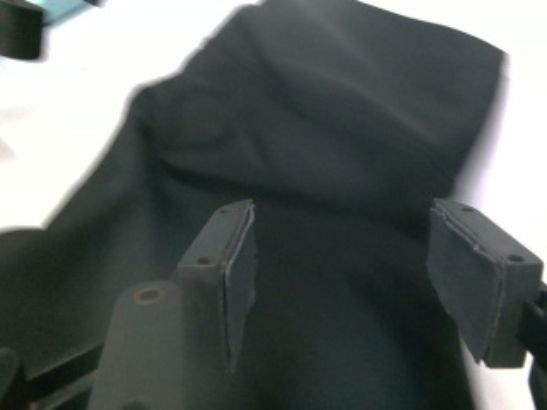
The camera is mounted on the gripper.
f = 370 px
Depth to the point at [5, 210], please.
~20.6 cm
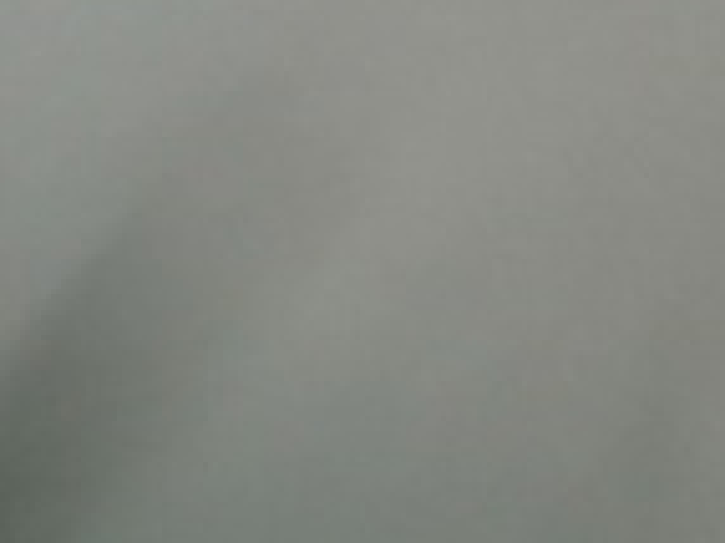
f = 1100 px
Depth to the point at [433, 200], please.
~17.3 cm
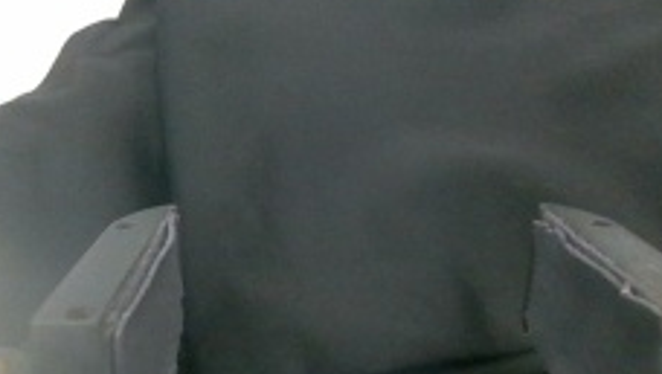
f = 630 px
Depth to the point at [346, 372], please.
~10.3 cm
